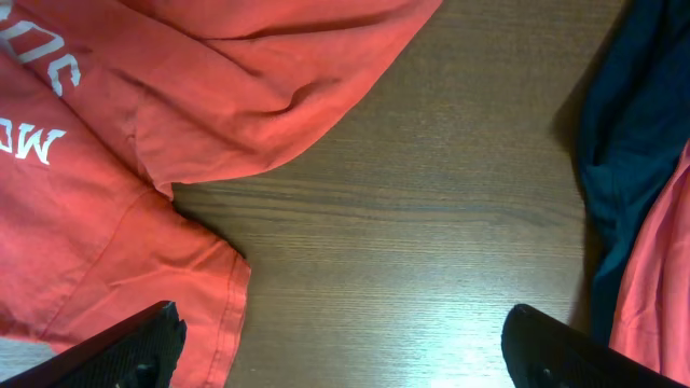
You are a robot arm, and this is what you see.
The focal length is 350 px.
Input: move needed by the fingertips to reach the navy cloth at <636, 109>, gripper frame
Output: Right: 24.7 cm, up: 1.4 cm, forward: 22.5 cm
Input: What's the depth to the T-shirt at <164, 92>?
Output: 29.6 cm
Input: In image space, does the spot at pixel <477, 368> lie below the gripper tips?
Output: Yes
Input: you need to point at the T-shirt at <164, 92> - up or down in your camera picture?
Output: Up
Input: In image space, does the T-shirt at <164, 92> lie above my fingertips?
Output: Yes
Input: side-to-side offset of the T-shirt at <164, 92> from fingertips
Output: Left: 15.2 cm
